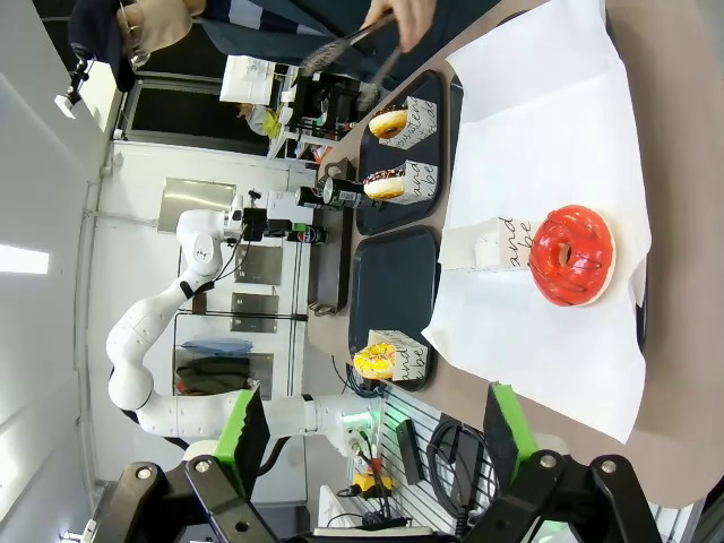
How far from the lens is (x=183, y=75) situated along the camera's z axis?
127.08 inches

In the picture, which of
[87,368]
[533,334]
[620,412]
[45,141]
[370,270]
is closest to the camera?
[620,412]

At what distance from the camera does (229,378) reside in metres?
3.323

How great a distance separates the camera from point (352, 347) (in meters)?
0.849

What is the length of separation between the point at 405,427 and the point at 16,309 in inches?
102.91

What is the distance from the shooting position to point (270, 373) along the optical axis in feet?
11.217

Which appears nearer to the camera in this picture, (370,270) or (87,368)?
(370,270)

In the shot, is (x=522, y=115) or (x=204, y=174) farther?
(x=204, y=174)

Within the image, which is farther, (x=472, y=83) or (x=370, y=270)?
(x=370, y=270)

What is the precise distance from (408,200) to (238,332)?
9.699 feet

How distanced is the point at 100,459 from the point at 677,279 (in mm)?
4172

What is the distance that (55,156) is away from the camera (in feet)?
7.644

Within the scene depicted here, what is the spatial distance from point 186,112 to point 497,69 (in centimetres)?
360.2

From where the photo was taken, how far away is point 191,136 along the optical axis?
334.2cm

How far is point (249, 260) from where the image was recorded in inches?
132.94

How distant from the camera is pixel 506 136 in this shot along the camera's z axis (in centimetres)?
43.5

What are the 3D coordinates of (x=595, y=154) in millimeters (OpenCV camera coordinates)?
(218, -118, 320)

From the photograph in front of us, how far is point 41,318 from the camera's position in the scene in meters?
2.354

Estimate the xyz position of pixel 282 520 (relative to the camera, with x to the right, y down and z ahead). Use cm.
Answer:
(-66.9, 214.5, 328.8)

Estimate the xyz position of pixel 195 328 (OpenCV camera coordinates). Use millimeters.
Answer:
(-1339, 368, 3252)

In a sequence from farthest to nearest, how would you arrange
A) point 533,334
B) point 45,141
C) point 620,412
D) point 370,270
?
point 45,141
point 370,270
point 533,334
point 620,412

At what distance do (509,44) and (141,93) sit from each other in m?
3.843

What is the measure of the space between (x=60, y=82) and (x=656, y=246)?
3317 millimetres
